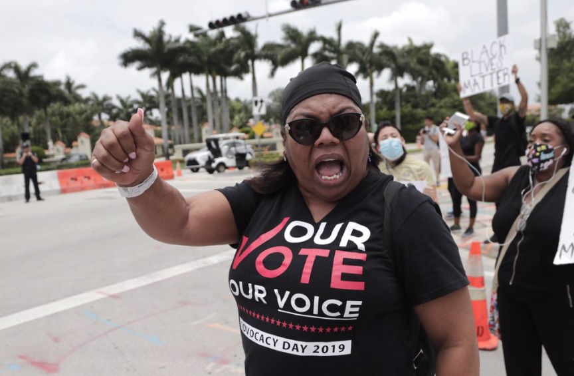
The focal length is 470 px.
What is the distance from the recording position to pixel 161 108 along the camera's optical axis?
39875mm

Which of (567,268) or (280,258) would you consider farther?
(567,268)

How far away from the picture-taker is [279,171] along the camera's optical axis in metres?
1.85

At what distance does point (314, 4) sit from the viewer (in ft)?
41.8

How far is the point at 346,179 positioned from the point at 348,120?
0.65 feet

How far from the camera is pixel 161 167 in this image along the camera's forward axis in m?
20.0

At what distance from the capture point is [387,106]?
5797 cm

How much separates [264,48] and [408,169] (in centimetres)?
3599

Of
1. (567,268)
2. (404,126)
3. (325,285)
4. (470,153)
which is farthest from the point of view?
(404,126)

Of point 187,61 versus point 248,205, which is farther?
point 187,61

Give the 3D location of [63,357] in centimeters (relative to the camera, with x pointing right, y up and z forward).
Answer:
(-178, -135, 377)

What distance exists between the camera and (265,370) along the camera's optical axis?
1.52 meters

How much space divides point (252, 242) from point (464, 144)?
6432mm

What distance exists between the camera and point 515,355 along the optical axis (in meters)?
2.62

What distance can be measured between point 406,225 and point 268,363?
0.62 m

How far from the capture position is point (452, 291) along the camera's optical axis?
1.43 m

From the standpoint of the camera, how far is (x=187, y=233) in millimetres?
1766

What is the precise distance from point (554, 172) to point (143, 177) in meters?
2.40

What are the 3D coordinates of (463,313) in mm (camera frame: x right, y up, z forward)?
(554, -392, 1486)

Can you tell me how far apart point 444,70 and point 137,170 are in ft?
204

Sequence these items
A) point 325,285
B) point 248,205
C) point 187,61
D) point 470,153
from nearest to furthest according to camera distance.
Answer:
point 325,285, point 248,205, point 470,153, point 187,61

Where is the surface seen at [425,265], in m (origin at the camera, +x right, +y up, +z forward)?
(0.41, -0.23, 1.42)

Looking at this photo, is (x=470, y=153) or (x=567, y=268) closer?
(x=567, y=268)
